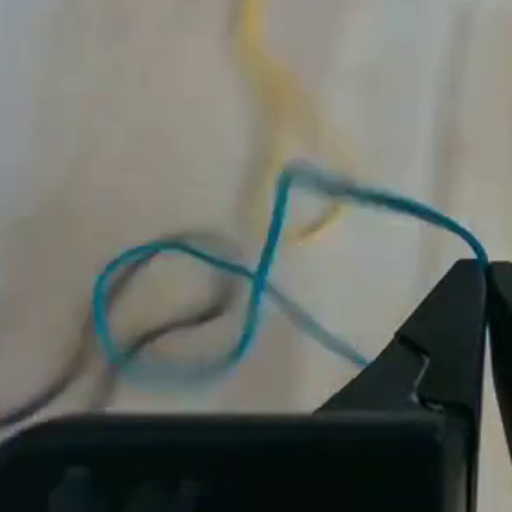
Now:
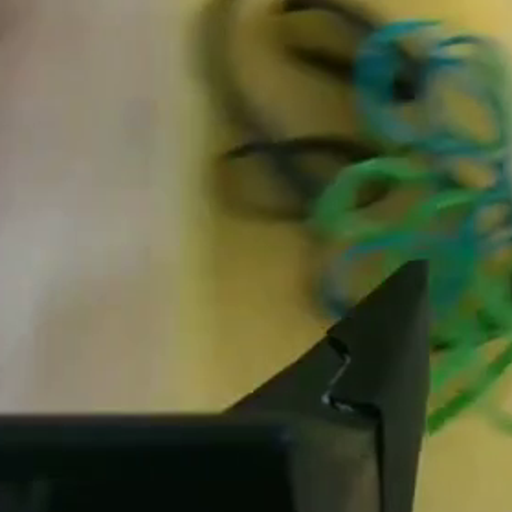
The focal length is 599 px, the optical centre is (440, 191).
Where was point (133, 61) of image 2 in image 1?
out of view
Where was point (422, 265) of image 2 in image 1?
on the gripper
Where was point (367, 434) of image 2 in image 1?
on the gripper
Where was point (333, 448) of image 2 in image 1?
on the gripper
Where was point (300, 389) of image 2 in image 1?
on the gripper
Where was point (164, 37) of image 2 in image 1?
out of view
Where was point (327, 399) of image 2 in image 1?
on the gripper
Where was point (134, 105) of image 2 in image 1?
out of view
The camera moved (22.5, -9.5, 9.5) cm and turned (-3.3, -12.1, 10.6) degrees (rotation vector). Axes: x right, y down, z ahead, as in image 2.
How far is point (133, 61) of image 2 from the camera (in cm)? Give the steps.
In image 1: out of view, so can't triangulate
Estimated depth: about 18.4 cm
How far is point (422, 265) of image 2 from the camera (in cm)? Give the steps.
In image 1: it moves with the camera, so can't triangulate
Estimated depth: about 10.1 cm
